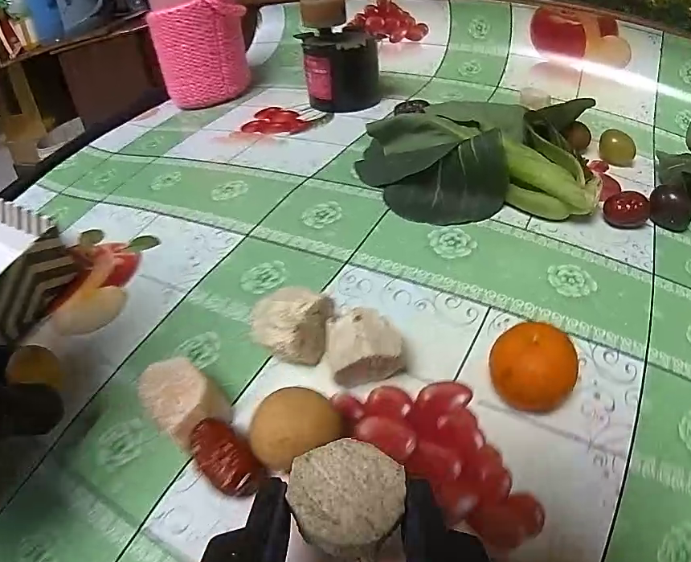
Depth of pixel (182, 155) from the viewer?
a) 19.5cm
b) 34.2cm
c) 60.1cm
b
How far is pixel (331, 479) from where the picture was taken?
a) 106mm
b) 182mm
a
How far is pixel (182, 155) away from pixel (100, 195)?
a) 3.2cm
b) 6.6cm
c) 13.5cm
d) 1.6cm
b
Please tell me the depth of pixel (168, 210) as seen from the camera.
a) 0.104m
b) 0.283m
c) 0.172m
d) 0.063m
b
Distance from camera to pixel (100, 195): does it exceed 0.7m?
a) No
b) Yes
a
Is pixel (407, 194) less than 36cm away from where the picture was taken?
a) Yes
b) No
a
